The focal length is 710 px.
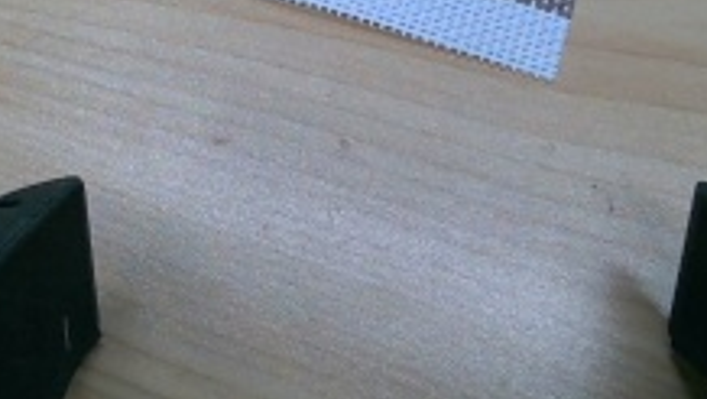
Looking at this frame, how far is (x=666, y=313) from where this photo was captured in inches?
4.20

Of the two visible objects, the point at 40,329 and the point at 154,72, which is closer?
the point at 40,329

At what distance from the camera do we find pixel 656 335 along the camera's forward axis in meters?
0.105

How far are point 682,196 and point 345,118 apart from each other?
0.056 meters

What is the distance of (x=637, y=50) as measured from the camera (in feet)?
0.417

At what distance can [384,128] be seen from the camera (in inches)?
4.64

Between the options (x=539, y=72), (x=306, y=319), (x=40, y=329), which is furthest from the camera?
(x=539, y=72)

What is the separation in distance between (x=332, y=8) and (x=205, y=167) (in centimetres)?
3.9

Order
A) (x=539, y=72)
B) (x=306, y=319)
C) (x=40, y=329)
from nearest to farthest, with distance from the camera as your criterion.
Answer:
(x=40, y=329), (x=306, y=319), (x=539, y=72)

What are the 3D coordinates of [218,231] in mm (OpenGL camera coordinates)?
(-21, -5, -109)

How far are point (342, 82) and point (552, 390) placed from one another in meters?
0.059

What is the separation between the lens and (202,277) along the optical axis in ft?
0.346

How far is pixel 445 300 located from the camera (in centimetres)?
10.6

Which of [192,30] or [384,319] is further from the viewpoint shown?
[192,30]

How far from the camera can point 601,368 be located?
4.04 inches

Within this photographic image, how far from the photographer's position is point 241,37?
12.5 cm

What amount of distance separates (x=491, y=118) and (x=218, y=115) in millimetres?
46

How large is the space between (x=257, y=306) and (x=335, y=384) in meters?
0.016

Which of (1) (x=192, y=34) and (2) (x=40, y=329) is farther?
(1) (x=192, y=34)

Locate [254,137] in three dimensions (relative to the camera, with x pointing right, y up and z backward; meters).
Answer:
(-0.017, 0.010, -0.116)

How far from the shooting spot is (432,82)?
122 mm

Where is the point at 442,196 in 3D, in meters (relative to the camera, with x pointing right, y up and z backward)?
(0.014, 0.001, -0.113)
